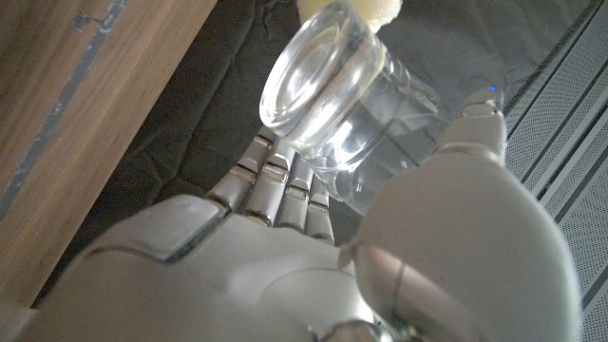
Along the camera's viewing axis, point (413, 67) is five hundred seventy-six millimetres out.
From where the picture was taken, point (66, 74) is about one hundred seventy-seven millimetres away.
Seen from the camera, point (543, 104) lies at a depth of eight hundred thirty-two millimetres.
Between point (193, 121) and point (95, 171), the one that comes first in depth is point (95, 171).
